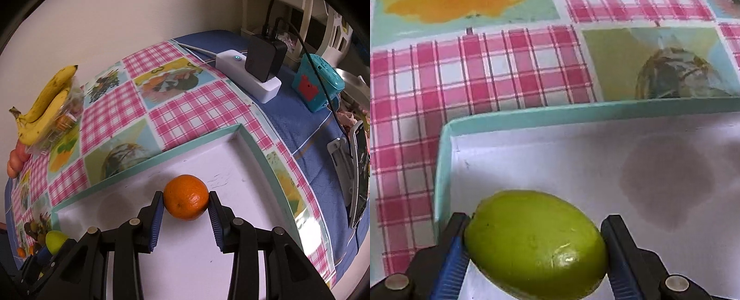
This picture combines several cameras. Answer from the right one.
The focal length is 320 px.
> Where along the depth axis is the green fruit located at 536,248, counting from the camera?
about 9.8 cm
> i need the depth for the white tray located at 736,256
about 16.1 cm
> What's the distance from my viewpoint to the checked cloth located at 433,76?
about 16.0 cm
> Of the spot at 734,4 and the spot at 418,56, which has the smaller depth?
the spot at 418,56
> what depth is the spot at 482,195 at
about 14.6 cm
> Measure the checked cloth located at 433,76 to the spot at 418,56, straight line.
about 1.6 cm
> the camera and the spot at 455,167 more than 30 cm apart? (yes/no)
no
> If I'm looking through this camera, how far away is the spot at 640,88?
about 18.2 cm
